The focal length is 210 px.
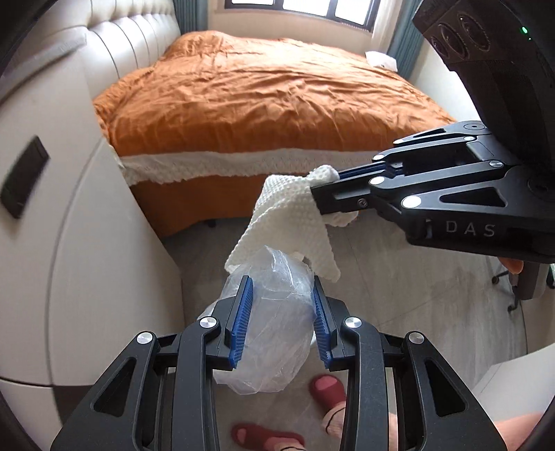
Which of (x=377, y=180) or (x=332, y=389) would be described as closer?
(x=377, y=180)

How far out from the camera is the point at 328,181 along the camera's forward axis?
0.117m

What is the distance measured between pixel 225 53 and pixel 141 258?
1.107 metres

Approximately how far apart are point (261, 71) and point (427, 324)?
127.2 cm

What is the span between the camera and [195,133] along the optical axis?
431mm

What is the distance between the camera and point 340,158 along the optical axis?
58.2cm

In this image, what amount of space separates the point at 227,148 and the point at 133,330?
17.05 inches

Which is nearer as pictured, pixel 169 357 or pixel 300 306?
pixel 169 357

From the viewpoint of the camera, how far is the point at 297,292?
0.321ft

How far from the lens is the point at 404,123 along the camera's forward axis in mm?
577

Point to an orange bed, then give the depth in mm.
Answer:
(271, 90), 540 mm

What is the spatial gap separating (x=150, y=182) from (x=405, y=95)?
4.115 feet

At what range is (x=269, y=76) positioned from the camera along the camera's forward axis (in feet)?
2.040

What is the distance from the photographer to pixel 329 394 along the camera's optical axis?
20.73 inches

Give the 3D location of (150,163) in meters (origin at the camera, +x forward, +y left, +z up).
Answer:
(0.430, 0.310, 0.163)

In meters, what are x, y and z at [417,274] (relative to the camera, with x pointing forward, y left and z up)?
(0.859, -0.669, -0.207)

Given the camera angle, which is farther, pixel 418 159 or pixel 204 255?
pixel 204 255

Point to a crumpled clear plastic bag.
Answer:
(273, 333)

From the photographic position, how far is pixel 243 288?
0.327 feet
